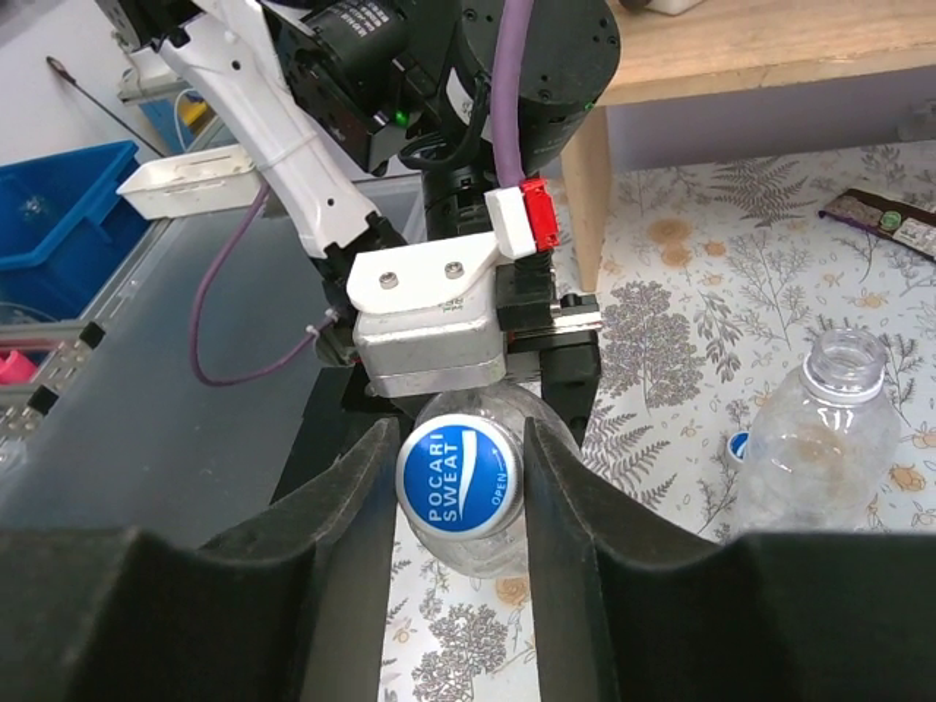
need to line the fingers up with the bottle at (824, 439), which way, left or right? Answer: right
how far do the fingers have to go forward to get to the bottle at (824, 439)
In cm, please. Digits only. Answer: 5.9
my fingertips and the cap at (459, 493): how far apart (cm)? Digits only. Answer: 2.3
